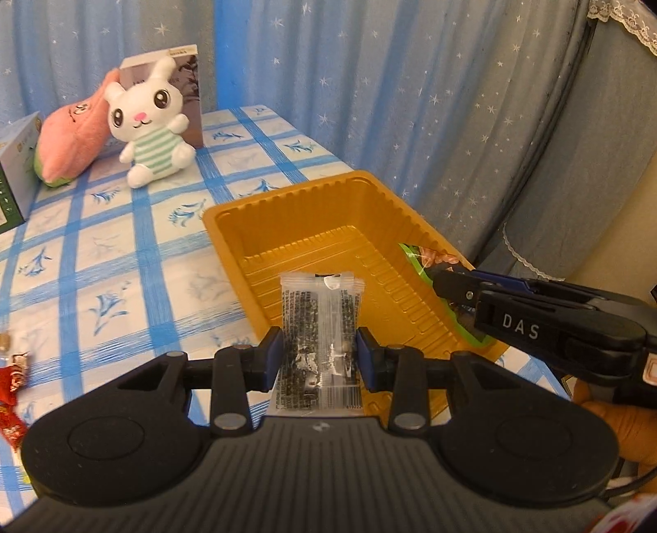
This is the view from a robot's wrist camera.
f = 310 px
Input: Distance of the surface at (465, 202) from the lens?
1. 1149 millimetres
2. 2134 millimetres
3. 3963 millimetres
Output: 1. 1149 millimetres
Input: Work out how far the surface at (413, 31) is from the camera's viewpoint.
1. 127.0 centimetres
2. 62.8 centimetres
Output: 2. 62.8 centimetres
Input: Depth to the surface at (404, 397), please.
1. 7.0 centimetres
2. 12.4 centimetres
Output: 1. 7.0 centimetres
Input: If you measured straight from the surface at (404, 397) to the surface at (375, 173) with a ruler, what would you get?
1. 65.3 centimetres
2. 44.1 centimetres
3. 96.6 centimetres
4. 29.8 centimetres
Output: 3. 96.6 centimetres
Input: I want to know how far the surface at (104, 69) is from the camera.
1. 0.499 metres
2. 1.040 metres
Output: 1. 0.499 metres
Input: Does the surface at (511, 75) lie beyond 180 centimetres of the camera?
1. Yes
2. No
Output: 2. No
